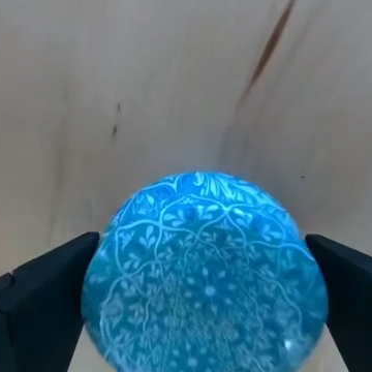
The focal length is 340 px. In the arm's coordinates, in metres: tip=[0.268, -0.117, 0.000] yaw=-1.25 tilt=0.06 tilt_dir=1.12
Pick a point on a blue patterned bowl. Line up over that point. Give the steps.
Blue patterned bowl: at (204, 271)
Where the gripper would land: (200, 247)
Error right in the image ≈ 0.000 m
Error up in the image ≈ 0.009 m (as if seen from straight overhead; perspective puts the point's pixel below the landing spot)
Image right, in the arm's axes = (cos(yaw), sin(yaw)) = (cos(-1.25), sin(-1.25)) = (0.315, -0.949)
Image up, in the arm's axes = (-sin(yaw), cos(yaw)) = (0.949, 0.315)
Move = error right × image right + error up × image up = 0.000 × (0.315, -0.949) + 0.009 × (0.949, 0.315) = (0.009, 0.003) m
New position = tip + move = (0.268, -0.117) + (0.009, 0.003) = (0.277, -0.114) m
Distance to move = √(0.009² + 0.003²) = 0.009 m
Lined up already (within 0.02 m)? 0.009 < 0.02, so yes
